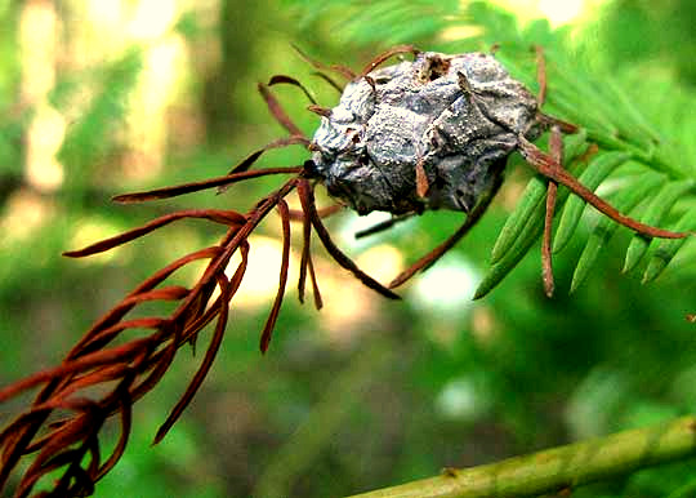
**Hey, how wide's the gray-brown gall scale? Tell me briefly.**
The gray-brown gall scale: about 12 millimetres.

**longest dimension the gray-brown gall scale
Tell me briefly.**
About 19 millimetres.

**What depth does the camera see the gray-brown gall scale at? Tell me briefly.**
About 108 millimetres.

